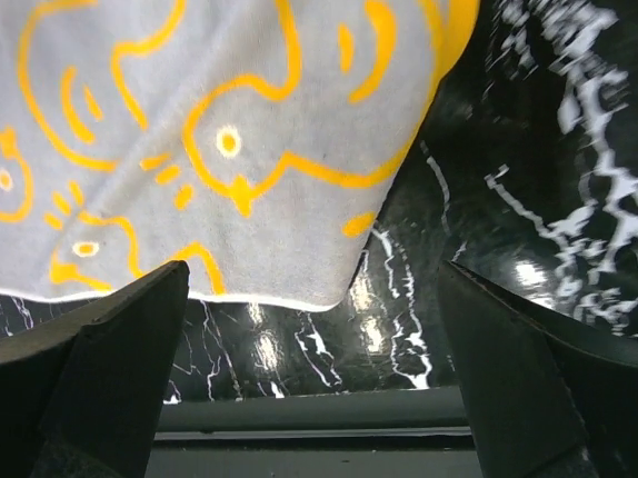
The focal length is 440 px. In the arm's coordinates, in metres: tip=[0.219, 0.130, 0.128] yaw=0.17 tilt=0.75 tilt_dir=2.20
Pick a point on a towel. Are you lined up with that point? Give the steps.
Towel: pixel (211, 106)
Where the gripper would land if lowered vertically: (387, 210)
Offset right in the image ≈ -0.112 m
Offset up in the image ≈ 0.060 m
Image right, in the arm's axes = (cos(yaw), sin(yaw)) = (cos(0.17), sin(0.17)) = (0.986, 0.169)
Image up, in the arm's axes = (-sin(yaw), cos(yaw)) = (-0.169, 0.986)
Move = offset right · image right + offset up · image up = -0.112 · (0.986, 0.169) + 0.060 · (-0.169, 0.986) = (-0.121, 0.040) m
New position = tip + move = (0.219, 0.130) + (-0.121, 0.040) = (0.098, 0.170) m
Length of the move = √((-0.121)² + 0.040²) = 0.127 m
Lined up (within 0.02 m)? 0.127 ≥ 0.02, so no
